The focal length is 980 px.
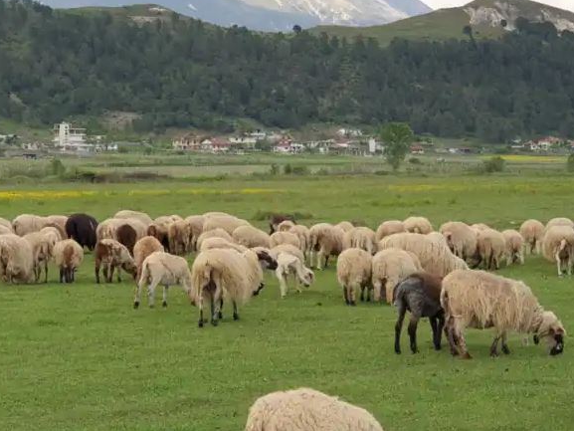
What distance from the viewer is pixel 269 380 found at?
14.3 meters

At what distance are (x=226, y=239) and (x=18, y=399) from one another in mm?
12737

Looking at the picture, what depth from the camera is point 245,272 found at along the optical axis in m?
19.6

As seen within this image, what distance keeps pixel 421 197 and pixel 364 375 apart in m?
40.3

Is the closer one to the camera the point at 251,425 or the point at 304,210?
the point at 251,425

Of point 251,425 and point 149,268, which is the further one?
point 149,268

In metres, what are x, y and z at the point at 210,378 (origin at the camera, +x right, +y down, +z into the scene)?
(-1.12, 2.40, 14.62)

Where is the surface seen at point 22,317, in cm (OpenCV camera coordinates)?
(-533, 205, 2036)

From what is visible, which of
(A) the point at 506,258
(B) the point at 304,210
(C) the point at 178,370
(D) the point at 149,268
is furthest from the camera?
(B) the point at 304,210

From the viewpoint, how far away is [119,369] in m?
15.4

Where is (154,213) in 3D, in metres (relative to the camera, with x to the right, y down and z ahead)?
(-6.03, -0.10, 45.53)

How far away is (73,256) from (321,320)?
9.00m

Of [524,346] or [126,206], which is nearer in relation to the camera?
[524,346]

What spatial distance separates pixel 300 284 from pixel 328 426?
15297 millimetres

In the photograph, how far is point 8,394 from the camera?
14.1m

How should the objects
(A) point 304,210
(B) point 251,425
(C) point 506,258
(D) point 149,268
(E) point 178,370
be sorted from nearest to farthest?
(B) point 251,425 → (E) point 178,370 → (D) point 149,268 → (C) point 506,258 → (A) point 304,210

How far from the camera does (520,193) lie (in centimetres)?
5711

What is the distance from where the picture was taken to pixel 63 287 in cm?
2495

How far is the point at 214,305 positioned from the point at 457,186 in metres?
47.2

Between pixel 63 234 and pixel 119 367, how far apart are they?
17.8 m

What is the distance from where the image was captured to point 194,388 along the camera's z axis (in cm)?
1408

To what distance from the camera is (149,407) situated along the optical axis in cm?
1322

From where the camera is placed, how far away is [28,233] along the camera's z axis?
3014cm
